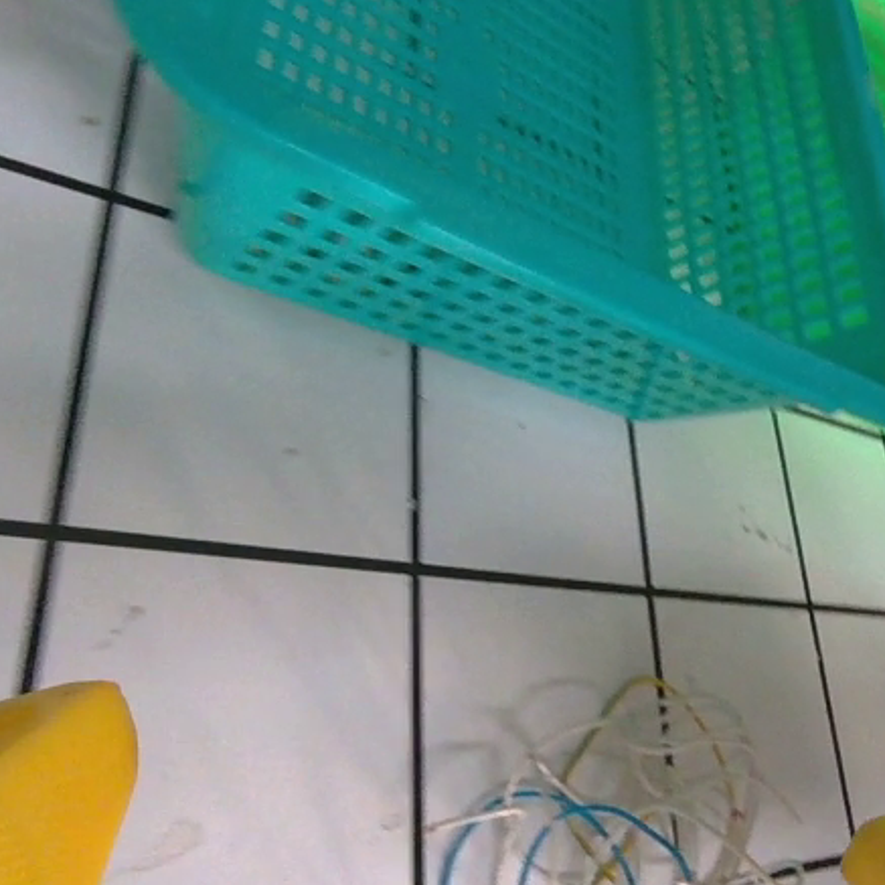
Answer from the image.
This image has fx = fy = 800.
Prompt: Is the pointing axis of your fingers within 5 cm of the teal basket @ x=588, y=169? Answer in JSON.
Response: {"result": true}

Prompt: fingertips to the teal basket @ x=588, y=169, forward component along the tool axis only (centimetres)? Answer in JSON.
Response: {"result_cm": 31.0}

